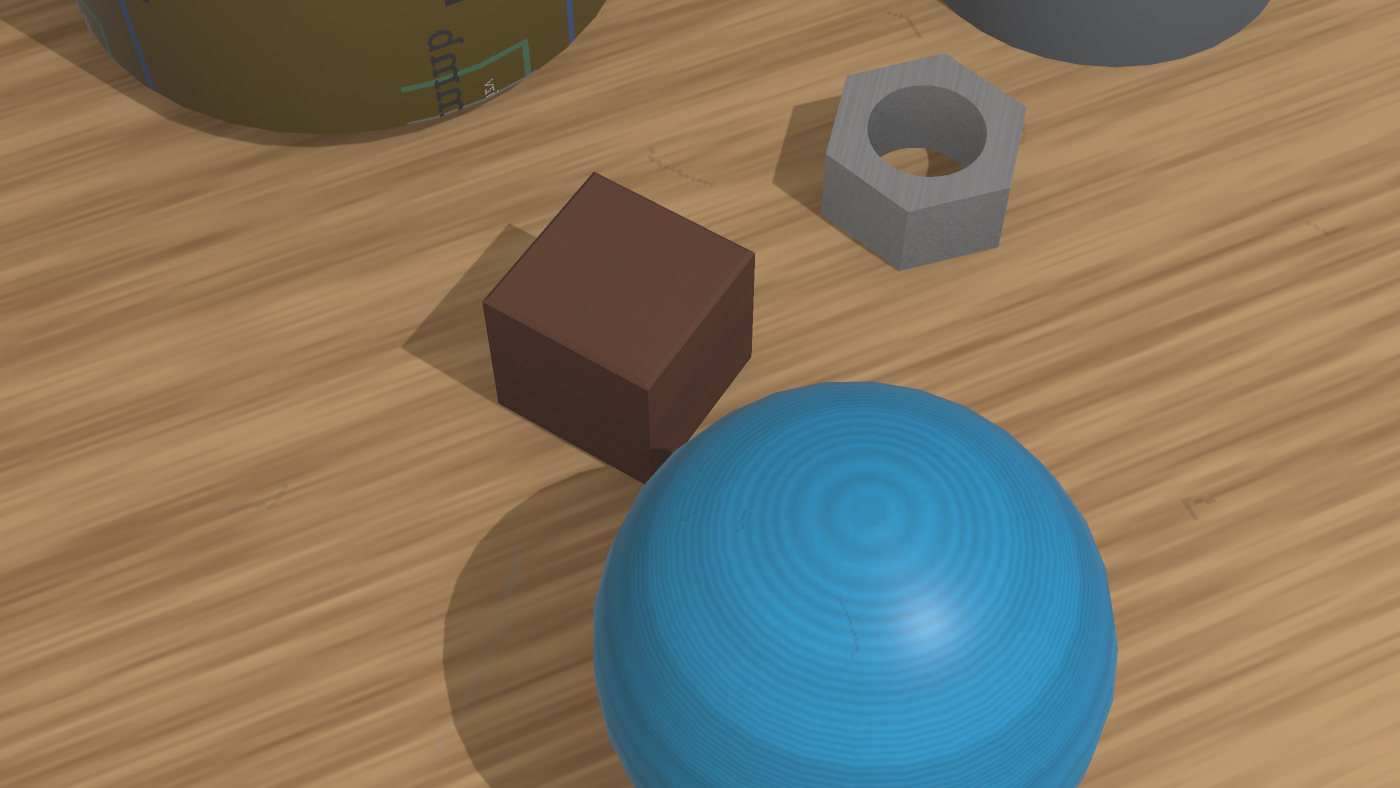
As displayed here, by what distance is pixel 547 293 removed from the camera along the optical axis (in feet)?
0.815

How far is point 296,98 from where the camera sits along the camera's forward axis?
0.281 metres

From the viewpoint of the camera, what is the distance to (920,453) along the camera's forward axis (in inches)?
7.88

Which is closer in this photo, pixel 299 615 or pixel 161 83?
pixel 299 615

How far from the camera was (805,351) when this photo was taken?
0.897ft

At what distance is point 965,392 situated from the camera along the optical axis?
0.270 m

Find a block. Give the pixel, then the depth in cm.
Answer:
[621,326], 24.6 cm

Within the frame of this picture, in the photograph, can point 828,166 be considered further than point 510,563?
Yes

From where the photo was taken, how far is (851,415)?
204mm

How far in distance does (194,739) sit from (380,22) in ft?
0.321

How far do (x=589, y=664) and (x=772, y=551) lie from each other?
6.0 cm

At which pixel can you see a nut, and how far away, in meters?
[926, 120], 0.288 meters

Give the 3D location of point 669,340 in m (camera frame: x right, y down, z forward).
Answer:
(-0.004, -0.007, 0.245)

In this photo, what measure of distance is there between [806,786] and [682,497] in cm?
3.2

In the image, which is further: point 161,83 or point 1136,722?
point 161,83

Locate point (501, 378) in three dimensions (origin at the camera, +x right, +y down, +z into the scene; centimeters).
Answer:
(-2.6, -0.2, 26.2)

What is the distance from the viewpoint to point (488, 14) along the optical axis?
27.7cm

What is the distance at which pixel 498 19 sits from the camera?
28.0 cm

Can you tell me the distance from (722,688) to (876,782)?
17 mm
